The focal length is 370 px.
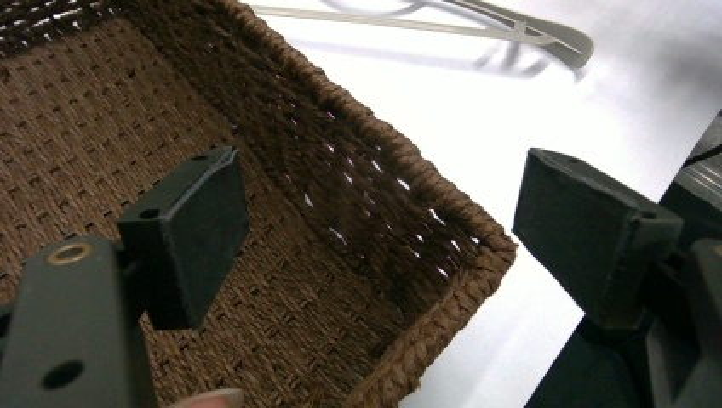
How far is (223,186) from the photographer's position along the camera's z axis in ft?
0.300

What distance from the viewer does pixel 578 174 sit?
0.087m

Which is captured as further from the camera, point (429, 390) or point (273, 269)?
point (273, 269)

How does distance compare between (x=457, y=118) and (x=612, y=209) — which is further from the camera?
(x=457, y=118)

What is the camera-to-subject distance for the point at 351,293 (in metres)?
0.220

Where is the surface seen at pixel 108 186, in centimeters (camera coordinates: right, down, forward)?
(-16.6, -1.2, 24.0)

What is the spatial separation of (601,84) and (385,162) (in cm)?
32.2

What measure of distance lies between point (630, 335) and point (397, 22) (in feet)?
1.164

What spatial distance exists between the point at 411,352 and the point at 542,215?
1.97 inches

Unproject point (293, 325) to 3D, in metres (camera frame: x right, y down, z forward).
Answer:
(-0.038, 0.068, 0.207)

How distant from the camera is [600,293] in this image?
8.0 cm

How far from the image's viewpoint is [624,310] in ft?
0.259

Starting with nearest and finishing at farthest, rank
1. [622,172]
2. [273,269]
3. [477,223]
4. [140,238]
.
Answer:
1. [140,238]
2. [477,223]
3. [273,269]
4. [622,172]

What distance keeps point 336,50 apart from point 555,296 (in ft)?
0.872

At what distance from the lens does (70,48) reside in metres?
0.298

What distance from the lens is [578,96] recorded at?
33.6cm

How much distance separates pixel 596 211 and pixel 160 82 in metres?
0.311

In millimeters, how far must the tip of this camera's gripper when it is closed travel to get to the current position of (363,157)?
41

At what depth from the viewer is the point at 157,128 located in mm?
268

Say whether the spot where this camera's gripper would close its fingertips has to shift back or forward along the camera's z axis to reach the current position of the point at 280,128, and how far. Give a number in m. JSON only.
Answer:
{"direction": "forward", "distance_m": 0.092}

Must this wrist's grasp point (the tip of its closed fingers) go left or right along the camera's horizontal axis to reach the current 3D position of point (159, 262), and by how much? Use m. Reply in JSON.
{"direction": "left", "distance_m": 0.044}

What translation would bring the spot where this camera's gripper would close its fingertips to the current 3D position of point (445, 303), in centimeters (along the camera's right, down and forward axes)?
(1.9, 3.3, -0.2)

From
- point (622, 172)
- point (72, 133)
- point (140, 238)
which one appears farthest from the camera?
point (622, 172)

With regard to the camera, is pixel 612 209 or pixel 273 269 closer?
pixel 612 209

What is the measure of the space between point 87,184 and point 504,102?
0.323 metres

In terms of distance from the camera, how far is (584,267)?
8.4 centimetres

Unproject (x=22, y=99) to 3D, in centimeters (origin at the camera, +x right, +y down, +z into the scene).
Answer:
(-24.7, -7.7, 26.8)
